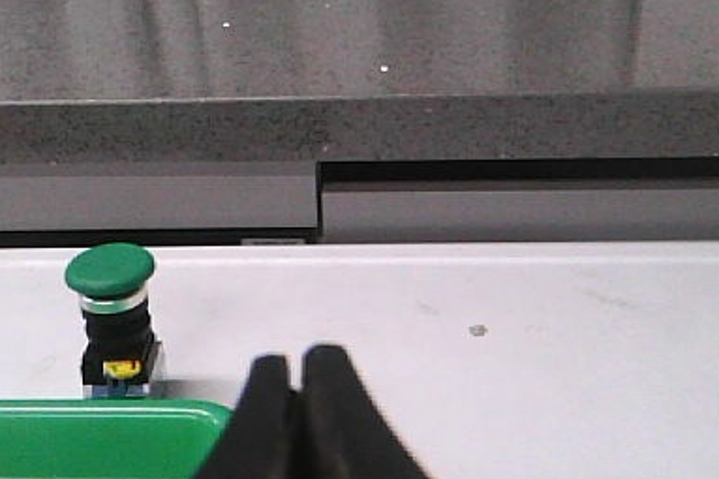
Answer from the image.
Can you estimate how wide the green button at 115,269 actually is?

Maybe 37 mm.

